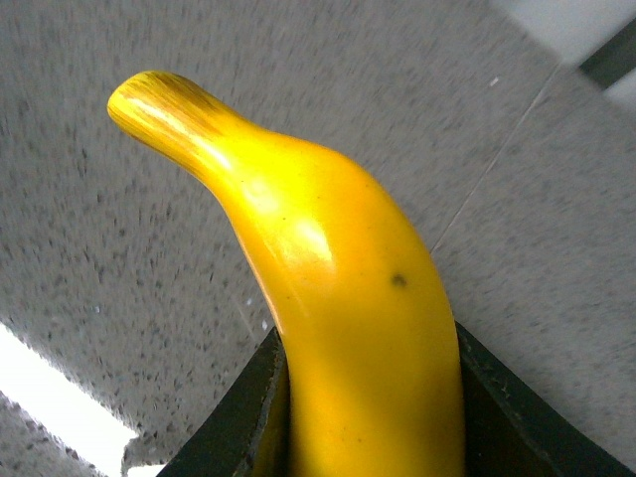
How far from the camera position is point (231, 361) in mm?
159

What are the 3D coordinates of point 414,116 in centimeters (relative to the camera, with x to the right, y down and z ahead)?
(5.1, -6.8, 21.1)

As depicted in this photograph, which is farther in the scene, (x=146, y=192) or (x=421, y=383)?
(x=146, y=192)

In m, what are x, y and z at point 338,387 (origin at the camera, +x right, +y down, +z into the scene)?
(0.003, 0.025, 0.070)

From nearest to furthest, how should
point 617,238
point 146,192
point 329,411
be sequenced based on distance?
point 329,411
point 146,192
point 617,238

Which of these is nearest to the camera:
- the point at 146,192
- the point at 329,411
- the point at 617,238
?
the point at 329,411

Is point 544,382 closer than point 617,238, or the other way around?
point 544,382

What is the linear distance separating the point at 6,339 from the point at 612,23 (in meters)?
0.333

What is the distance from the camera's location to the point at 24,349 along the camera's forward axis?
0.483 feet

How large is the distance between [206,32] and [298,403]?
196 millimetres

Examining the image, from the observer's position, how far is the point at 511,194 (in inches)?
8.19

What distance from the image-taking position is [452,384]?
76 mm

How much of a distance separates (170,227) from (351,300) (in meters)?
0.122

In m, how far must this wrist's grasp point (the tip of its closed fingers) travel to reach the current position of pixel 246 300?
0.077

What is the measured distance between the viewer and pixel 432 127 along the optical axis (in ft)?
0.692

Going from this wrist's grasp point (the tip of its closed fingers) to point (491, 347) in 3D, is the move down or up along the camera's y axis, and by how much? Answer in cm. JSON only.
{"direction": "down", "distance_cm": 2.5}

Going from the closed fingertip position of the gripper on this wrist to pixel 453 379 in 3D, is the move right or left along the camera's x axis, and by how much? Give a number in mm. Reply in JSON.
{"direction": "right", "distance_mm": 18}

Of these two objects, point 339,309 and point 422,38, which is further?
point 422,38

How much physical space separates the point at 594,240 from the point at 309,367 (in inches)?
8.00

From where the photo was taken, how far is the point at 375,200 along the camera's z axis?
0.080m

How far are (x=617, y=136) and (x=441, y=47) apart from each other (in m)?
0.118

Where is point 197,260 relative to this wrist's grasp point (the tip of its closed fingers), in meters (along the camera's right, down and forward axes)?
(-0.060, -0.015, 0.067)

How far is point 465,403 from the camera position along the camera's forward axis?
0.265ft

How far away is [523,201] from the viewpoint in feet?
0.683

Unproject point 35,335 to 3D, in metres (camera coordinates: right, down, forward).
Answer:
(-0.108, 0.035, 0.149)

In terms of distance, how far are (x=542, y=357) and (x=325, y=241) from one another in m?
0.161

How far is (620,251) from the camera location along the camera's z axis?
8.26 inches
